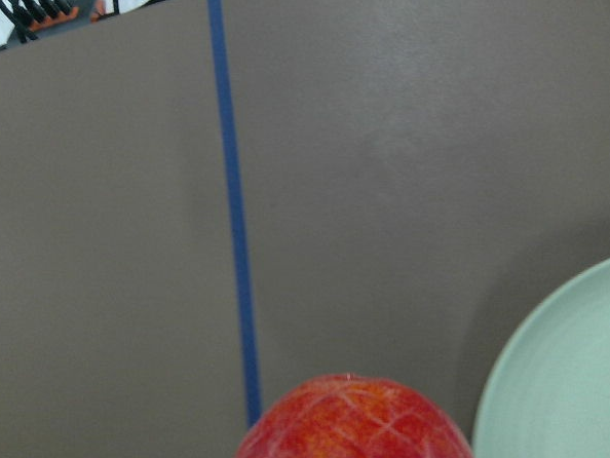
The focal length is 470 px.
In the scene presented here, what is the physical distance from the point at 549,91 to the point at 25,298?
37.1 cm

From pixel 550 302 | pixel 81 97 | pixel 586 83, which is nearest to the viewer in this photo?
pixel 550 302

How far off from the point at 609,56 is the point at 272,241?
0.232m

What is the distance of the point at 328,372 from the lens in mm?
285

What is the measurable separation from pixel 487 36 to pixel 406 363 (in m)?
0.208

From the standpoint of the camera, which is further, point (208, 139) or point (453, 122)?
point (208, 139)

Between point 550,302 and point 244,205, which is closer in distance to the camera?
point 550,302

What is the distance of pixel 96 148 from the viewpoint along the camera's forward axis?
0.339 meters

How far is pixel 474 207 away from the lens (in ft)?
0.923

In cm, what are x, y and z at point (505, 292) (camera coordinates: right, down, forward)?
(11.6, 3.6, 27.1)

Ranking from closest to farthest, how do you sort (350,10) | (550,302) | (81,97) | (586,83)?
(550,302)
(586,83)
(350,10)
(81,97)

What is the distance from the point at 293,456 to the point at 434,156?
8.03 inches

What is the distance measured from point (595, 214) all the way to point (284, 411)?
21.6 centimetres

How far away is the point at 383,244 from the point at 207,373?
13.6 centimetres

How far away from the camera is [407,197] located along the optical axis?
290 mm

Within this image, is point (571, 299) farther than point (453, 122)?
No

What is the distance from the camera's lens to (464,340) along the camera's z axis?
0.272 meters

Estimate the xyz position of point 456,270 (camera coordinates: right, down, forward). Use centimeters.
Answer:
(8.9, 2.5, 27.8)

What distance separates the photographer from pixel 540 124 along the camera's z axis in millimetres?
281

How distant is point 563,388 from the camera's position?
0.836 ft

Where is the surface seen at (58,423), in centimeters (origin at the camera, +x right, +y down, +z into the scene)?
(-16.3, 12.9, 31.5)

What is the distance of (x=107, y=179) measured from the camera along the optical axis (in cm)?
33.4

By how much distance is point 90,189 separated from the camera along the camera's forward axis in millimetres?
335
